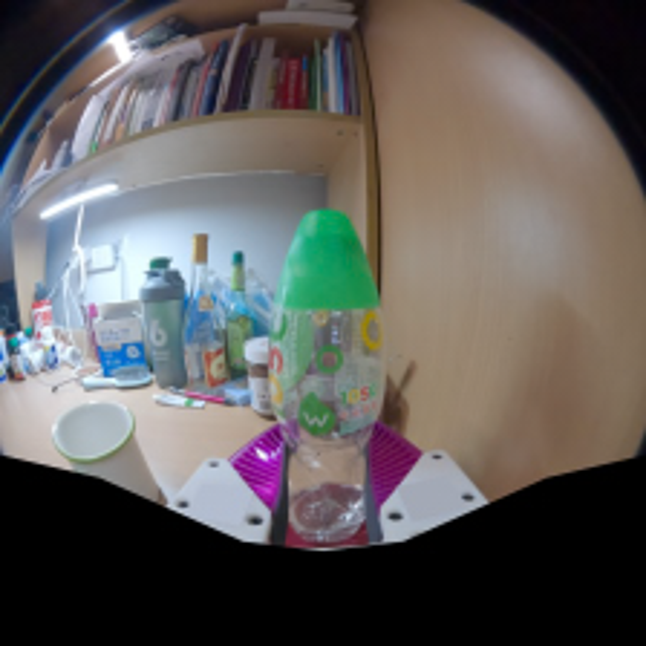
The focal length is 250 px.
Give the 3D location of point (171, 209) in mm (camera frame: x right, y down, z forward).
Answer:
(-440, -327, 579)

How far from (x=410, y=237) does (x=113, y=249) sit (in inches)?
31.89

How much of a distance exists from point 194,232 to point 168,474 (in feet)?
2.025

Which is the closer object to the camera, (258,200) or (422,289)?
(422,289)

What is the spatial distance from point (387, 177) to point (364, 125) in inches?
4.21

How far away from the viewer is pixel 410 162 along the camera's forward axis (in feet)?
0.774

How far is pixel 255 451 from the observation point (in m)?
0.106

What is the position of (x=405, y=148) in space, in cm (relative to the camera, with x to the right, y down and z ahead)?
(9.9, -20.9, 23.9)

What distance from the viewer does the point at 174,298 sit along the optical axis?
0.376 meters

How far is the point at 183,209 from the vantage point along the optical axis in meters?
0.588

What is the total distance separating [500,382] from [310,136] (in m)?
0.444

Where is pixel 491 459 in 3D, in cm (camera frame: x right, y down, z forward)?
(13.0, 10.7, 13.8)

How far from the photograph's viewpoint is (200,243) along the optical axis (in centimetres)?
36.2

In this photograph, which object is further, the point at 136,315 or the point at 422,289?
the point at 136,315

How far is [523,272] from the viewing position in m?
0.122

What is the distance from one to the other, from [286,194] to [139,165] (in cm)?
41.8

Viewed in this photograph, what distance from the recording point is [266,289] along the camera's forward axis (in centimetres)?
44.6

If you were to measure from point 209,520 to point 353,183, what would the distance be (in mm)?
437

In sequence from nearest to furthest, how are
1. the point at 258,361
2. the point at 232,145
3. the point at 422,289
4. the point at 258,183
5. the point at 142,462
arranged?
1. the point at 142,462
2. the point at 422,289
3. the point at 258,361
4. the point at 232,145
5. the point at 258,183

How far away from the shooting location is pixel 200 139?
11.97 inches

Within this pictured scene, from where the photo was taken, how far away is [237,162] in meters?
0.438

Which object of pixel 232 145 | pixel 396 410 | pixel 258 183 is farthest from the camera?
pixel 258 183

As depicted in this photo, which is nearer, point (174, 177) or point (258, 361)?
point (258, 361)
